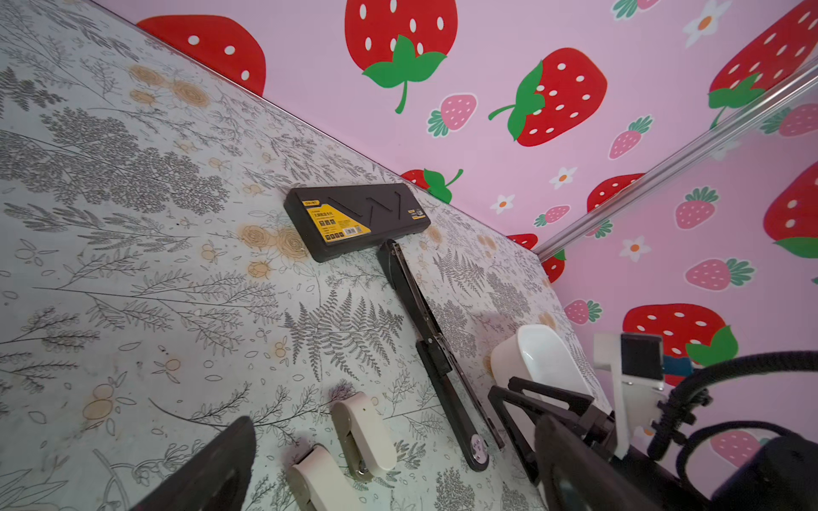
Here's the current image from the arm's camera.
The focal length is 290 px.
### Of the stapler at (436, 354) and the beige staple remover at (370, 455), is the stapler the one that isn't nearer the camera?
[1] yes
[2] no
[1]

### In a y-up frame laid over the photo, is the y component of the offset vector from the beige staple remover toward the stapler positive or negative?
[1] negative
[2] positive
[2]

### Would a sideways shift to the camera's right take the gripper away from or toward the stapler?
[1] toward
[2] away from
[1]

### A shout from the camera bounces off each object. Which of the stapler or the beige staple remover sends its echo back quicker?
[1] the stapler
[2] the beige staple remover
[2]

